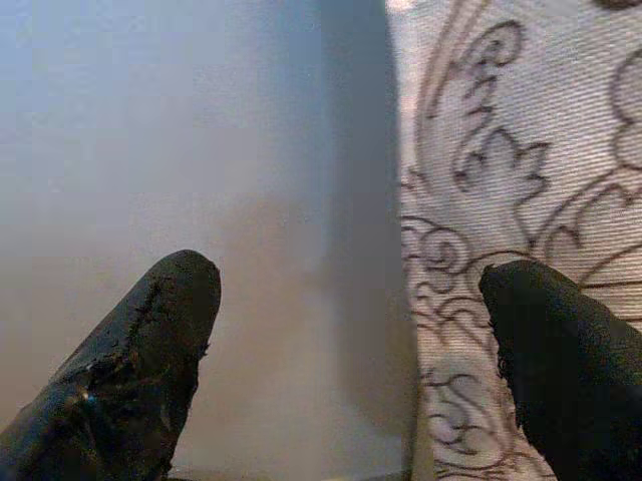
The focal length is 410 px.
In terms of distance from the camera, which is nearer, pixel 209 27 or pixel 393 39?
pixel 393 39

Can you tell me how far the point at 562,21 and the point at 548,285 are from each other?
6.9 cm

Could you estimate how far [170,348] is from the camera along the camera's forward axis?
0.071 m

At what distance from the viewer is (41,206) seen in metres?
0.276

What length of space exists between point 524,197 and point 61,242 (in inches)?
12.16

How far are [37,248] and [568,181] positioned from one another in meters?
0.335

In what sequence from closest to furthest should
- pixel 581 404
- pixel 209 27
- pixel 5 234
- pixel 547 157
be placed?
pixel 581 404 < pixel 547 157 < pixel 209 27 < pixel 5 234

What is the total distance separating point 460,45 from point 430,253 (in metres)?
0.068

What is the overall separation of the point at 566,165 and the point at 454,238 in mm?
40

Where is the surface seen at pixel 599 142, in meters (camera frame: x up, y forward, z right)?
(0.025, 0.105, 0.072)

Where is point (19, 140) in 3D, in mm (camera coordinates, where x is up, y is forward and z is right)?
(60, 245, -185)

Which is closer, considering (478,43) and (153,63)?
(478,43)

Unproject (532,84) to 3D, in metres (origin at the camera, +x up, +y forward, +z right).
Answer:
(0.042, 0.110, 0.057)

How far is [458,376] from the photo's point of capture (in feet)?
0.505

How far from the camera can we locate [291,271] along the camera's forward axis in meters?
0.347

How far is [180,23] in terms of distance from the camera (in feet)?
0.714

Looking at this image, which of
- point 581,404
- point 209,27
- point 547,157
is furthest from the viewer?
point 209,27

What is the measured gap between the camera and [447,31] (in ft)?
0.401

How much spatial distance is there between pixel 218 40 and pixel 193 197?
0.356 feet

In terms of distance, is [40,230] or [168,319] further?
[40,230]

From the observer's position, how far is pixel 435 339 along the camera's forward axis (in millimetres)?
156

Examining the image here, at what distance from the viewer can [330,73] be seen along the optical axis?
0.243 metres

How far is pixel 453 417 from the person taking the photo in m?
0.159
